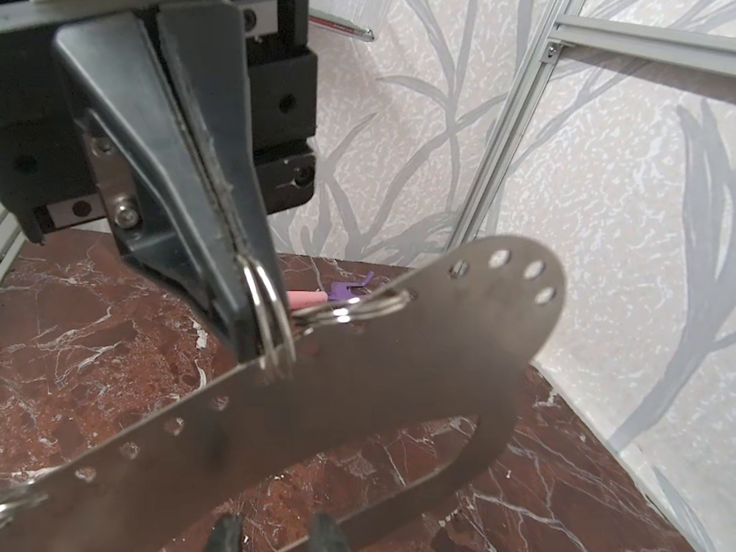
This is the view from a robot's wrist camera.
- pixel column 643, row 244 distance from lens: 635 mm
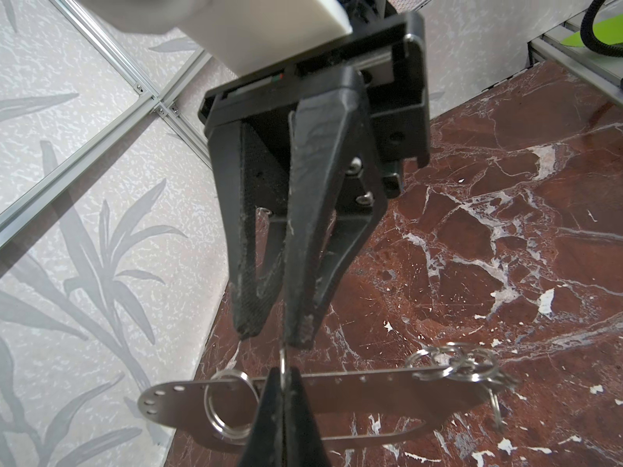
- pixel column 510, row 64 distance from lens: 563 mm
